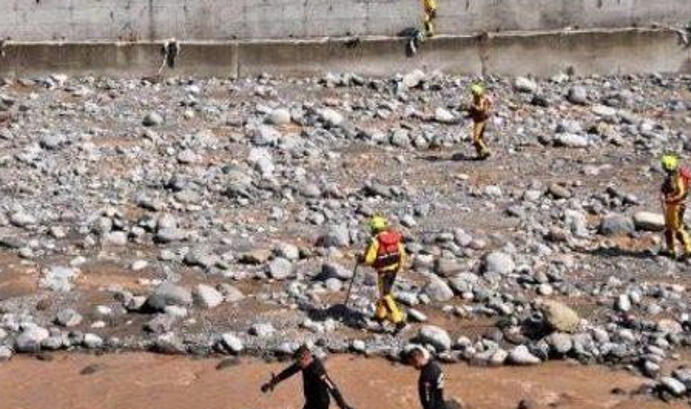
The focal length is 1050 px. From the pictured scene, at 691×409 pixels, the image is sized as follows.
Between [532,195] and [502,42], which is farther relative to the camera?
[502,42]

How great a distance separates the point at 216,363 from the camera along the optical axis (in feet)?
41.2

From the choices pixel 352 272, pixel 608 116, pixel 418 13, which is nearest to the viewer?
pixel 352 272

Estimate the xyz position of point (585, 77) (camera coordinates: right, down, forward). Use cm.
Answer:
(543, -286, 2369)

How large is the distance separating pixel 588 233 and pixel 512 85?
330 inches

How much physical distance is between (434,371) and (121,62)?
17303mm

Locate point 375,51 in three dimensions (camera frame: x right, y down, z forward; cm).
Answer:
(70, -355, 2446)

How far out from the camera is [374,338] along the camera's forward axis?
12.8m

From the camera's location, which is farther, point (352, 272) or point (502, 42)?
point (502, 42)

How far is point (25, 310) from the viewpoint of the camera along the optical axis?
45.1ft

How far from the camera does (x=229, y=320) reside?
13332 mm

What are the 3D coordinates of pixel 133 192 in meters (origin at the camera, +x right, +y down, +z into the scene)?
(-3.55, -0.21, 17.66)

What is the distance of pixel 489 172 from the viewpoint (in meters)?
18.4

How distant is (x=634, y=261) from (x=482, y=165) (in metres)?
4.80

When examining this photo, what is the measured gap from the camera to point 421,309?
13390 mm

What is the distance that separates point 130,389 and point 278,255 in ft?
11.3

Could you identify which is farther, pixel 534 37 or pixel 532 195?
pixel 534 37

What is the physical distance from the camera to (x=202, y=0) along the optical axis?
83.0ft

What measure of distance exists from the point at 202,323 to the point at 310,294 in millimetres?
1486

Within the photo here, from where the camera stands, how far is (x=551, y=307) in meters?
12.6

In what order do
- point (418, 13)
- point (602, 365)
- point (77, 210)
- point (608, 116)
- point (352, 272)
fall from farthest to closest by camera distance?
1. point (418, 13)
2. point (608, 116)
3. point (77, 210)
4. point (352, 272)
5. point (602, 365)

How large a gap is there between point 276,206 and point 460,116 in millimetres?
6142

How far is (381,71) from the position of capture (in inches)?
963
